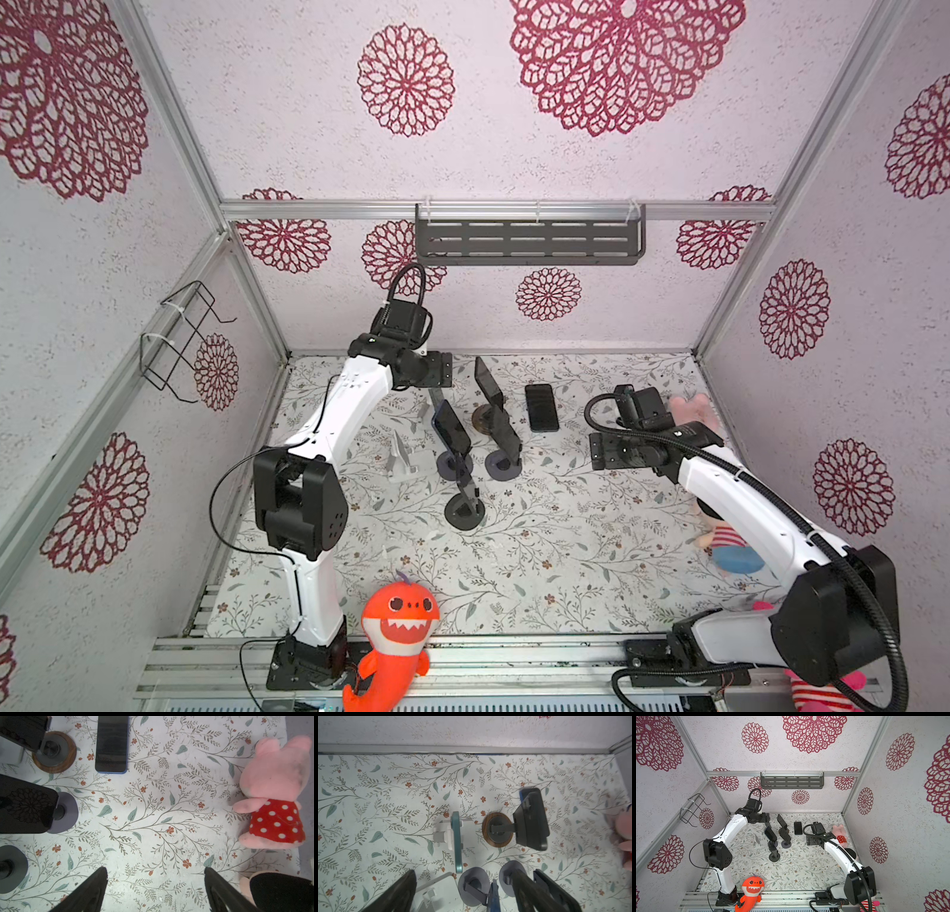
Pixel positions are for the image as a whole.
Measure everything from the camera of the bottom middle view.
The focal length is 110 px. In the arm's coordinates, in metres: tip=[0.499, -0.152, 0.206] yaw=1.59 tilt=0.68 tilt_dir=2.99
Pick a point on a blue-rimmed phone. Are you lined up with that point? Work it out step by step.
Blue-rimmed phone: at (492, 897)
Spot straight below the gripper: (460, 867)
Offset right in the image ≈ 0.058 m
Offset up in the image ≈ -0.058 m
Image right, in the arm's axes = (cos(yaw), sin(yaw)) = (cos(1.59), sin(1.59)) = (-0.019, 1.000)
Image up, in the arm's axes = (-sin(yaw), cos(yaw)) = (-1.000, -0.019)
Move = offset right * image right + offset up * image up = 0.058 * (-0.019, 1.000) + (-0.058) * (-1.000, -0.019) = (0.057, 0.059) m
Target = tip + move = (0.499, -0.152) + (0.057, 0.059) = (0.556, -0.093) m
Distance to move = sqrt(0.057^2 + 0.059^2) = 0.082 m
Lined up (within 0.02 m)? 0.082 >= 0.02, so no
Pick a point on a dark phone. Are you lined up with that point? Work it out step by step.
Dark phone: at (538, 826)
Spot straight below the gripper: (460, 867)
Offset right in the image ≈ 0.092 m
Offset up in the image ≈ 0.043 m
Image right, in the arm's axes = (cos(yaw), sin(yaw)) = (cos(1.59), sin(1.59)) = (-0.019, 1.000)
Image up, in the arm's axes = (-sin(yaw), cos(yaw)) = (-1.000, -0.019)
Move = offset right * image right + offset up * image up = 0.092 * (-0.019, 1.000) + 0.043 * (-1.000, -0.019) = (-0.045, 0.091) m
Target = tip + move = (0.499, -0.152) + (-0.045, 0.091) = (0.454, -0.061) m
Distance to move = sqrt((-0.045)^2 + 0.091^2) = 0.102 m
Lined up (within 0.02 m)? 0.102 >= 0.02, so no
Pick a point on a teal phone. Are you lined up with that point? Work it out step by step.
Teal phone: at (457, 843)
Spot straight below the gripper: (460, 867)
Offset right in the image ≈ -0.005 m
Offset up in the image ≈ 0.025 m
Image right, in the arm's axes = (cos(yaw), sin(yaw)) = (cos(1.59), sin(1.59)) = (-0.019, 1.000)
Image up, in the arm's axes = (-sin(yaw), cos(yaw)) = (-1.000, -0.019)
Move = offset right * image right + offset up * image up = -0.005 * (-0.019, 1.000) + 0.025 * (-1.000, -0.019) = (-0.025, -0.005) m
Target = tip + move = (0.499, -0.152) + (-0.025, -0.005) = (0.474, -0.157) m
Distance to move = sqrt((-0.025)^2 + (-0.005)^2) = 0.025 m
Lined up (within 0.02 m)? 0.025 >= 0.02, so no
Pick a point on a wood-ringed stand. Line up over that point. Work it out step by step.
Wood-ringed stand: at (497, 830)
Spot straight below the gripper: (460, 867)
Offset right in the image ≈ 0.108 m
Offset up in the image ≈ 0.049 m
Image right, in the arm's axes = (cos(yaw), sin(yaw)) = (cos(1.59), sin(1.59)) = (-0.019, 1.000)
Image up, in the arm's axes = (-sin(yaw), cos(yaw)) = (-1.000, -0.019)
Move = offset right * image right + offset up * image up = 0.108 * (-0.019, 1.000) + 0.049 * (-1.000, -0.019) = (-0.051, 0.107) m
Target = tip + move = (0.499, -0.152) + (-0.051, 0.107) = (0.448, -0.045) m
Distance to move = sqrt((-0.051)^2 + 0.107^2) = 0.119 m
Already lined up (within 0.02 m)? 0.119 >= 0.02, so no
